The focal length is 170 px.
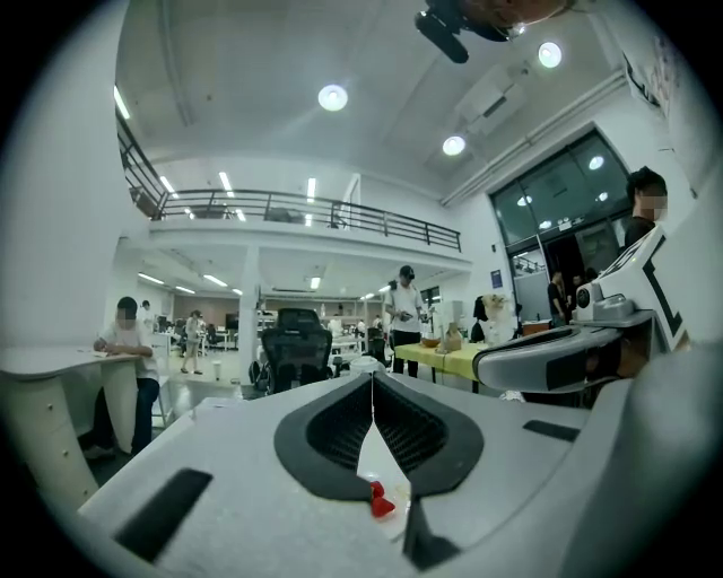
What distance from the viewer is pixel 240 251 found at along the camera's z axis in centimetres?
289.4

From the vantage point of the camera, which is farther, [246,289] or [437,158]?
[437,158]

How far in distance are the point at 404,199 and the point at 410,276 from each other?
356.6 cm

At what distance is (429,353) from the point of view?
1502 mm

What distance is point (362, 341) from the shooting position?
337.2 cm

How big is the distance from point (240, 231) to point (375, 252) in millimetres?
2729

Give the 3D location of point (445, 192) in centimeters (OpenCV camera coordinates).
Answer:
(278.5, -346.7, 531.3)

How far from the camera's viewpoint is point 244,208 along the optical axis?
10.087 ft

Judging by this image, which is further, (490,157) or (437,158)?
(437,158)

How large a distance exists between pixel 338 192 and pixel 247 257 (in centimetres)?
433.1

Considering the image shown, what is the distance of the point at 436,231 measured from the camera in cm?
467.8

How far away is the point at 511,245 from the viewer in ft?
12.538

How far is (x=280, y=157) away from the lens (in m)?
3.410

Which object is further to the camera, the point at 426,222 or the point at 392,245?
the point at 426,222

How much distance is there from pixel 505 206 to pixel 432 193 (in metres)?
2.336

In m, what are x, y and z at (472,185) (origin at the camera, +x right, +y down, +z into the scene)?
(3.202, -3.166, 4.252)

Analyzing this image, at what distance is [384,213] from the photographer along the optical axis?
13.610 feet
